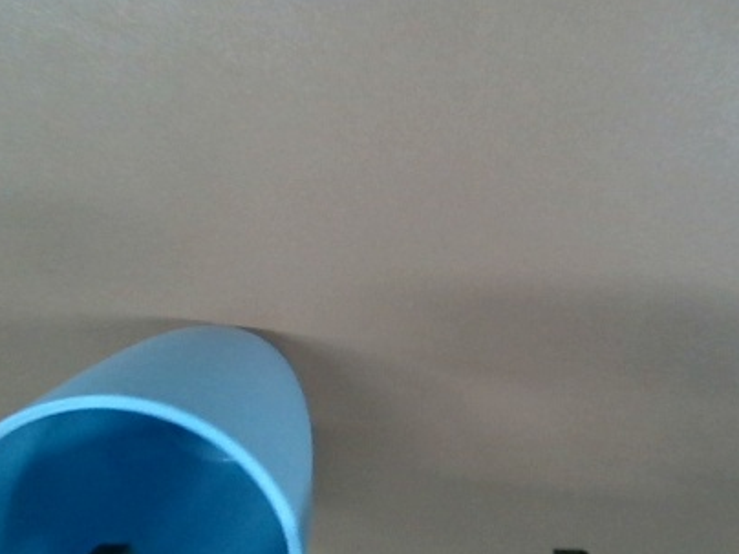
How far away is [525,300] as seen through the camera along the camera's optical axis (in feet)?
0.79

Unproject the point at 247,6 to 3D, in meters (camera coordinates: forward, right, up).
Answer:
(0.224, -0.038, 0.084)

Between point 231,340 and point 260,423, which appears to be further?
point 231,340

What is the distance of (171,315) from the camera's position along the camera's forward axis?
244 millimetres

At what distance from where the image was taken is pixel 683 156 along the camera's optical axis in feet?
0.75

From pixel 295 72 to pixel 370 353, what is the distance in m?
0.10

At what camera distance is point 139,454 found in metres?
0.23

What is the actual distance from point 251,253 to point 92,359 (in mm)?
68

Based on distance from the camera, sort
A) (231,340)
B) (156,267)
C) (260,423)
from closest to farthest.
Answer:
(260,423) < (231,340) < (156,267)

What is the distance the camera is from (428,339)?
24.3 centimetres

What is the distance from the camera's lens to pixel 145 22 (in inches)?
8.88

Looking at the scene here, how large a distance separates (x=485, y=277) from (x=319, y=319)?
0.06m

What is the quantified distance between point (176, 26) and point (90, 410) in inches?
4.74

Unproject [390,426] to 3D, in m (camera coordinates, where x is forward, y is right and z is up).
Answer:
(0.250, 0.008, -0.053)

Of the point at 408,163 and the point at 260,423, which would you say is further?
the point at 408,163

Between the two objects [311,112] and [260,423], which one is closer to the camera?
[260,423]

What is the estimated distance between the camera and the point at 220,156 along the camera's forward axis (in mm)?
233

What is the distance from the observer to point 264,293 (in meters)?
0.24

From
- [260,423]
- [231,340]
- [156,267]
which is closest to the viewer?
[260,423]

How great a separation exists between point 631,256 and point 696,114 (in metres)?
0.05

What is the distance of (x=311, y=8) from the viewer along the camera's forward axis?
223mm

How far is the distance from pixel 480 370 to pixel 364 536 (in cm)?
7.7

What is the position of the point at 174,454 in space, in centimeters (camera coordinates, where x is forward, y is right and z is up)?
(24.6, -6.8, -6.2)
